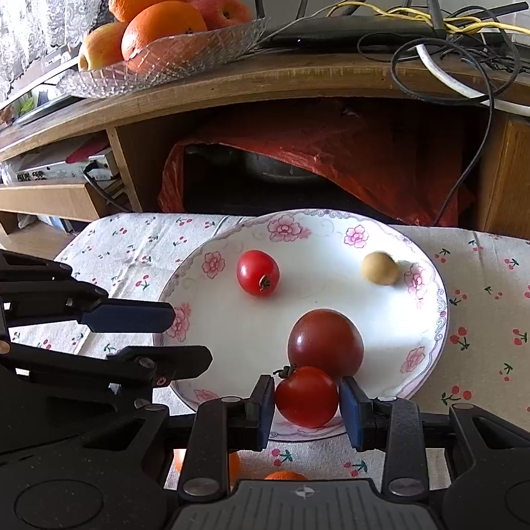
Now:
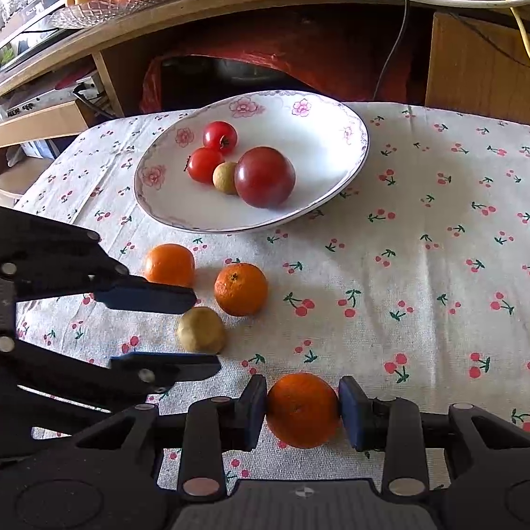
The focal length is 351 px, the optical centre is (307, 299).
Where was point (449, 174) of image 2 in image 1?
[524, 330]
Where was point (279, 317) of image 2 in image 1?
out of view
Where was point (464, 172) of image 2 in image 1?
out of view
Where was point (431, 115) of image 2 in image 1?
[500, 246]
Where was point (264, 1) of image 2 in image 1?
[312, 91]
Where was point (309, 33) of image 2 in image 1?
[355, 129]
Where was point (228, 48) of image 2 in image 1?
[261, 141]
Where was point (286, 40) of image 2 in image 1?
[330, 137]
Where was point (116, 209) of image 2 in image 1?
hidden
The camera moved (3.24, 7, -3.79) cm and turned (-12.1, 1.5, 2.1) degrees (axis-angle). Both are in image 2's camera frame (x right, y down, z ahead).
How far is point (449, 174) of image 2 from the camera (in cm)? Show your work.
Same point in image 1: (524, 330)
Lens distortion: too large to triangulate
Depth by eye ≈ 24.9 cm
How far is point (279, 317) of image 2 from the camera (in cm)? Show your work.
Same point in image 1: out of view, so can't triangulate
Depth by eye ≈ 20.0 cm
